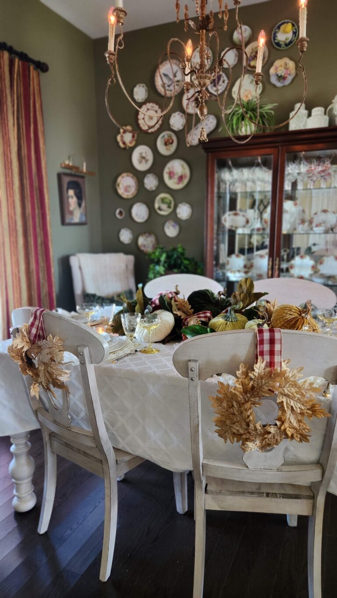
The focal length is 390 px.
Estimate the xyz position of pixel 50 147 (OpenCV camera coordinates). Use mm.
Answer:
(-950, -1214, 3113)

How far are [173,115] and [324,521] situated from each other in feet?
10.2

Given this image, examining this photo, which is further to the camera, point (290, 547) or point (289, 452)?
point (290, 547)

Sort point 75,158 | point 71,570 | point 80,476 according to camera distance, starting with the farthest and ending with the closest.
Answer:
point 75,158, point 80,476, point 71,570

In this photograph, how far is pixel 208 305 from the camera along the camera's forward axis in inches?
56.7

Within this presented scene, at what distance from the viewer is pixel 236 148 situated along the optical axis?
2816 mm

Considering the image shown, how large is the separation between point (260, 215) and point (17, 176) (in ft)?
5.88

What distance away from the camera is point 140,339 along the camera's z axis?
4.59 feet

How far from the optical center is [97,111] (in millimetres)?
3682

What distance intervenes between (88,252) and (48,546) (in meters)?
2.69

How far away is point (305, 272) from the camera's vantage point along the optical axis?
2938 millimetres

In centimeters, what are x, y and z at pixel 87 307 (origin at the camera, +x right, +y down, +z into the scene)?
(-36, 4, 172)

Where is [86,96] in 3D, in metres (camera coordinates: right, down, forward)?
(-0.75, -1.85, 3.53)

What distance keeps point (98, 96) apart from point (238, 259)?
82.5 inches

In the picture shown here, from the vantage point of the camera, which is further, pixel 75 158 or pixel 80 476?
pixel 75 158

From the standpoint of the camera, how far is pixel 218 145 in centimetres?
284

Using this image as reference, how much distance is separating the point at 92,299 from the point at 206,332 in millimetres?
2044

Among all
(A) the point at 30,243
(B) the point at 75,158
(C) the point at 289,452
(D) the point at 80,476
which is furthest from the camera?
(B) the point at 75,158

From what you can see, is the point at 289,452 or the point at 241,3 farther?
the point at 241,3

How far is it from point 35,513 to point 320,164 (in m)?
2.74

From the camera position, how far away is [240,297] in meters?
1.33

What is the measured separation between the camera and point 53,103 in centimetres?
313

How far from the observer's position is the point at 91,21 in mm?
3189
